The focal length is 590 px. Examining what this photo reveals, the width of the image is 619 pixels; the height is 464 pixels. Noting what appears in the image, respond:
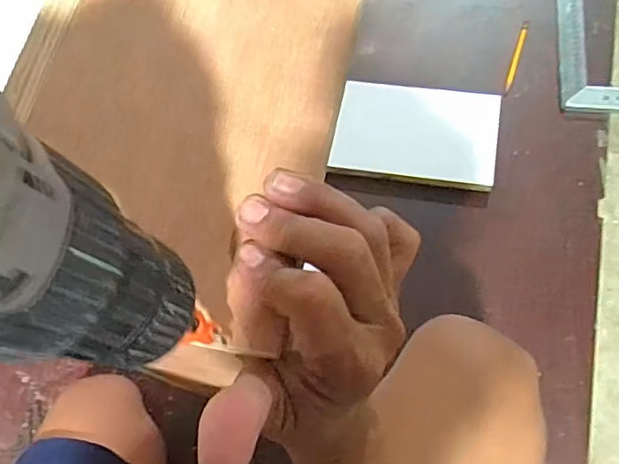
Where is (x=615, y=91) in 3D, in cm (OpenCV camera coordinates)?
(44.5, -20.4, 85.5)

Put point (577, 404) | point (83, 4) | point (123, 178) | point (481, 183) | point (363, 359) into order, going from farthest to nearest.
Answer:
point (481, 183) > point (577, 404) > point (83, 4) > point (123, 178) > point (363, 359)

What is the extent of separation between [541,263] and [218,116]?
0.628 metres

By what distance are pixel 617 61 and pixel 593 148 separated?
172 millimetres

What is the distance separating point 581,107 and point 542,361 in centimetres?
37.5

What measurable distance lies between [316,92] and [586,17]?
2.671 ft

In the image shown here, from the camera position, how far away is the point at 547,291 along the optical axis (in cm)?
77.5

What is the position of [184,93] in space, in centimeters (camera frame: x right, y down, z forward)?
(-5.9, -6.6, 28.2)

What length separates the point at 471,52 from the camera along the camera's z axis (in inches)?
35.36

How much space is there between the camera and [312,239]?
0.762 feet

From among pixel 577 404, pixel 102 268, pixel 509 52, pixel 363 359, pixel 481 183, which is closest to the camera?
pixel 102 268

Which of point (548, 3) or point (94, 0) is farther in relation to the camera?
point (548, 3)

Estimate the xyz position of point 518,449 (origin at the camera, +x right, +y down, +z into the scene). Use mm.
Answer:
(151, 156, 423)

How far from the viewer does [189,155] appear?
0.269 metres

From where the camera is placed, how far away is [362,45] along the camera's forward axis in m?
0.909

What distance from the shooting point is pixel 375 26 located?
922mm

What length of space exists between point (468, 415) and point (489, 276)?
0.388m

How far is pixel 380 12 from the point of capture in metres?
0.935

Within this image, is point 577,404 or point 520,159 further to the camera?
point 520,159

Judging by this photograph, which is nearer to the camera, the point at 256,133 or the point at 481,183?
the point at 256,133

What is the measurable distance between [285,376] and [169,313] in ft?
0.291

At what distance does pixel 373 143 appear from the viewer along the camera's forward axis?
84.3 centimetres

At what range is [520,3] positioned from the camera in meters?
0.930
